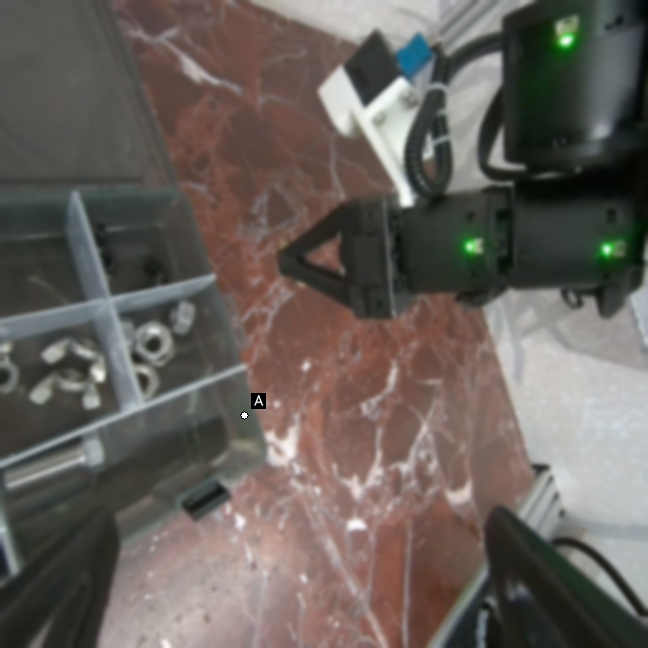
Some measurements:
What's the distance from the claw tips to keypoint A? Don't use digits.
Nineteen centimetres
